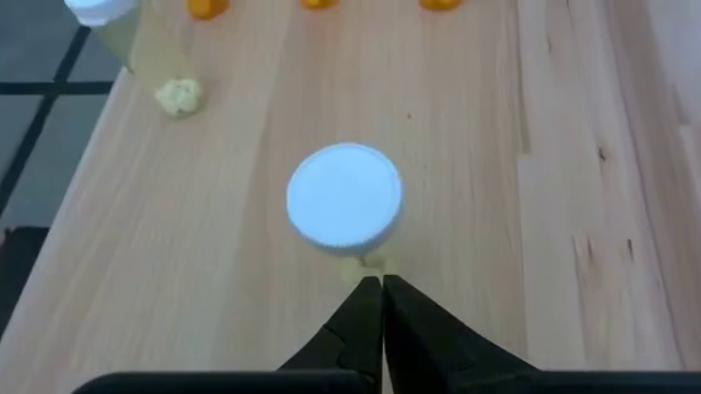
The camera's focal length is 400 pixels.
the white cap near (345, 192) how wide
Answer in a sentence.
Answer: In reality, the white cap near (345, 192) is 1.0 inches wide.
From the camera's point of view, which is nearer: the yellowish bottle near (124, 22) or the white cap near (345, 192)? Answer in a sentence.
Answer: Of the yellowish bottle near (124, 22) and the white cap near (345, 192), the one in front from the camera's view is the white cap.
